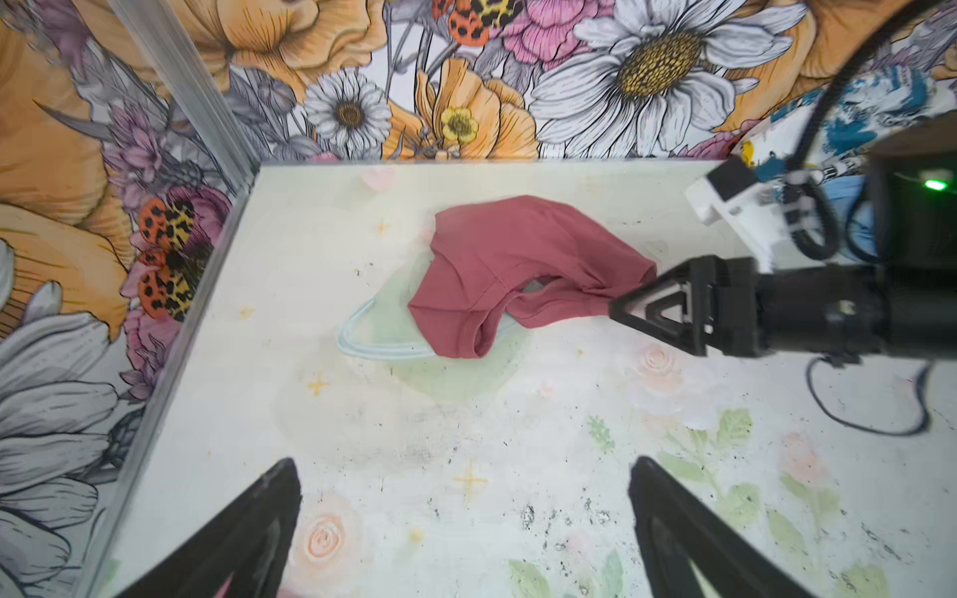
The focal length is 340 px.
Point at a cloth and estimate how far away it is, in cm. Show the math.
Location: (506, 243)
Endpoints: (409, 301), (610, 233)
Apparent size = √((610 - 409)² + (301 - 233)²) = 212 px
Real size ≈ 25.6 cm
Depth = focal length × real size / apparent size = 340 × 25.6 / 212 = 41.1 cm
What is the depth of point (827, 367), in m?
0.385
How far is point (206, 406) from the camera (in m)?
0.352
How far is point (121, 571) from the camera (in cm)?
28.2
